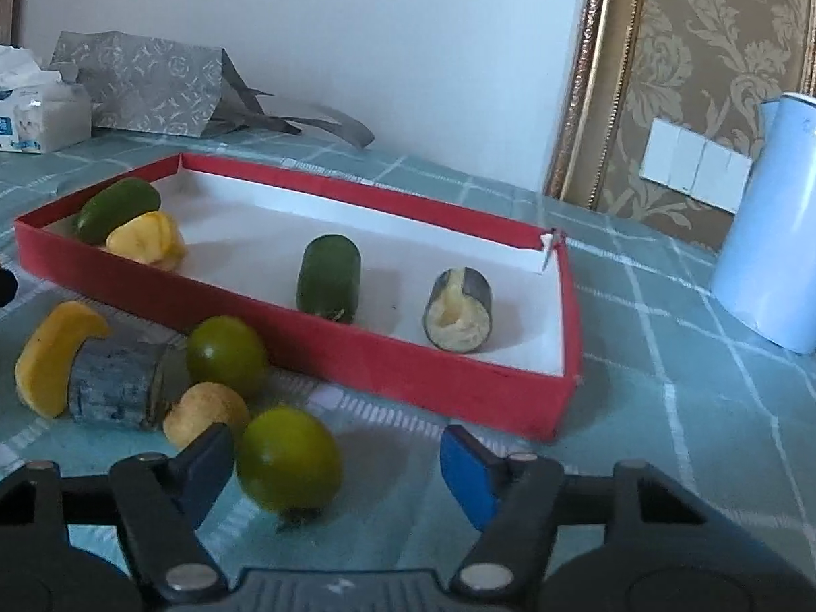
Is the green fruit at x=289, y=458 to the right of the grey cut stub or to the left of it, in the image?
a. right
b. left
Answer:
a. right
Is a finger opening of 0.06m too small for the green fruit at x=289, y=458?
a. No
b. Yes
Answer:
a. No
